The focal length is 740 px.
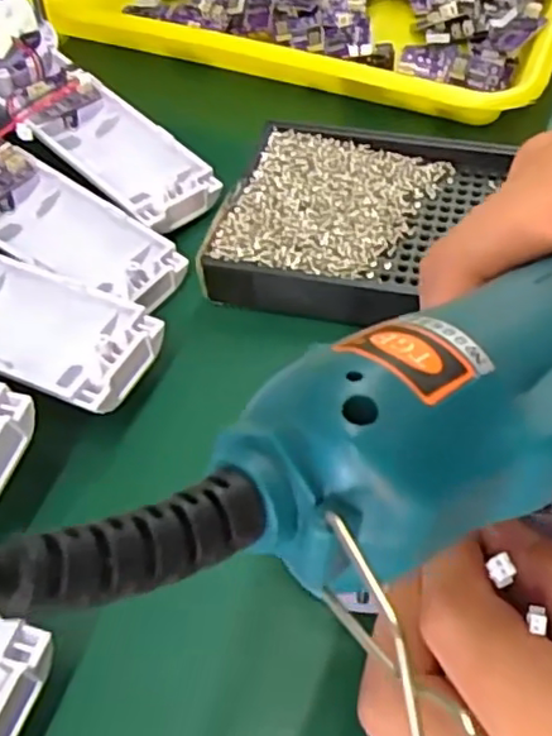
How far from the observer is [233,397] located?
0.926 ft

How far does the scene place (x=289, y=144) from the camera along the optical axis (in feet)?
1.03

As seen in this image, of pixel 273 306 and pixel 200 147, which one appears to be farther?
pixel 200 147

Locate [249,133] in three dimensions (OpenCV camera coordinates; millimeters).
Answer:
(-14, -126, 388)

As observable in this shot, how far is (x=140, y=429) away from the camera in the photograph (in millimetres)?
274

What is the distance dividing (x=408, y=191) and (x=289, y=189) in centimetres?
5.0

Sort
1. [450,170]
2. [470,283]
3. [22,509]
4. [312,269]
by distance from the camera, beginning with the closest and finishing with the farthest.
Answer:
1. [470,283]
2. [22,509]
3. [312,269]
4. [450,170]

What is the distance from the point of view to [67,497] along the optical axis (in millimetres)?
260

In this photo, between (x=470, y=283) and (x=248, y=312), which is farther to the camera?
(x=248, y=312)

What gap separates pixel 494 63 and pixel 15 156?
0.23 m

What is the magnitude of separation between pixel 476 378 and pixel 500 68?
278 millimetres

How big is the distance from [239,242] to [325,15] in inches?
7.01

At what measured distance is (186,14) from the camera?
396 millimetres

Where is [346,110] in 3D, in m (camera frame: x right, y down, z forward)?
(0.036, -0.132, 0.365)

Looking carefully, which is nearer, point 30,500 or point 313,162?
point 30,500

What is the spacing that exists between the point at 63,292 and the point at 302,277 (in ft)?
0.29

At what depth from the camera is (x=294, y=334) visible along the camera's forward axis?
0.941 feet

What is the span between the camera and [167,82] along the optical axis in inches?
15.70

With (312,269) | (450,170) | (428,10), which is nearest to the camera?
(312,269)

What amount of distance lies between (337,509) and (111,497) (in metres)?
0.17

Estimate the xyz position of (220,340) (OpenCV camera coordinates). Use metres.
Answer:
(-0.021, -0.011, 0.289)

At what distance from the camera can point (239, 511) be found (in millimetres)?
106

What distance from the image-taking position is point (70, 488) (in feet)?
0.86
